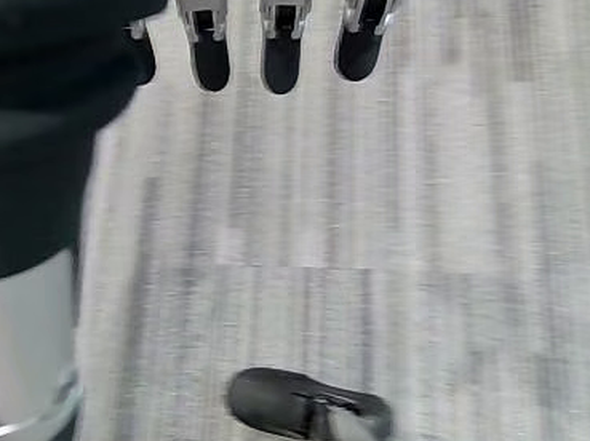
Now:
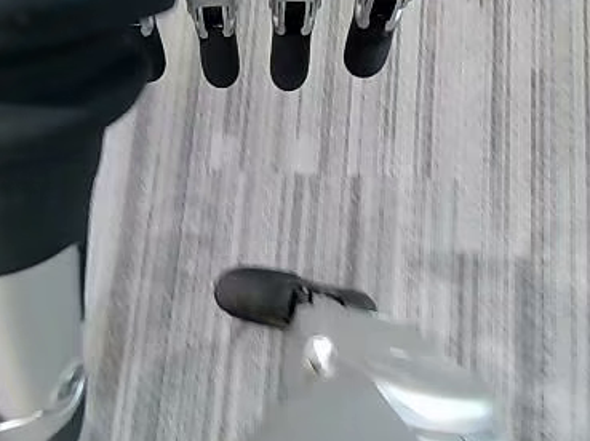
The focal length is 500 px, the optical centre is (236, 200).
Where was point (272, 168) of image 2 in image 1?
[279, 263]
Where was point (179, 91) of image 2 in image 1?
[183, 186]
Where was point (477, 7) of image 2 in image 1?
[473, 99]
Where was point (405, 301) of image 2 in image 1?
[422, 405]
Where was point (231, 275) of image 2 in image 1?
[241, 377]
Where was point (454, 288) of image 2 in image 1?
[472, 389]
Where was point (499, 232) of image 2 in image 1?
[513, 327]
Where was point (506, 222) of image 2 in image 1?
[519, 317]
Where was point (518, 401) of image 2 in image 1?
out of view
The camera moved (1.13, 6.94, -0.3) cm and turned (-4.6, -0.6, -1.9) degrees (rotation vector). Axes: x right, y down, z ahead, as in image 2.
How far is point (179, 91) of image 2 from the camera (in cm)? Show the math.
Same point in image 1: (183, 186)
Lens distortion: small
Without the rotation = (183, 186) rotated by (4.6, 0.6, 1.9) degrees = (189, 144)
Disparity in y = 144 - 91 = 53 px
Pixels from centre = 144 - 200 = -56 px
Depth = (focal length * move down - pixels from centre * move ahead) / disparity = (500 * 6.94 - (-56) * (-0.3)) / 53 = (3470 - 16.8) / 53 = 3453.2 / 53 = 65.2 cm
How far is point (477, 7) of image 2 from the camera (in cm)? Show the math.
Same point in image 1: (473, 99)
Lens distortion: small
Without the rotation = (473, 99) rotated by (4.6, 0.6, 1.9) degrees = (488, 64)
Disparity in y = 64 - 7 = 57 px
Pixels from centre = 64 - 200 = -136 px
Depth = (focal length * move down - pixels from centre * move ahead) / disparity = (500 * 6.94 - (-136) * (-0.3)) / 57 = (3470 - 40.8) / 57 = 3429.2 / 57 = 60.2 cm
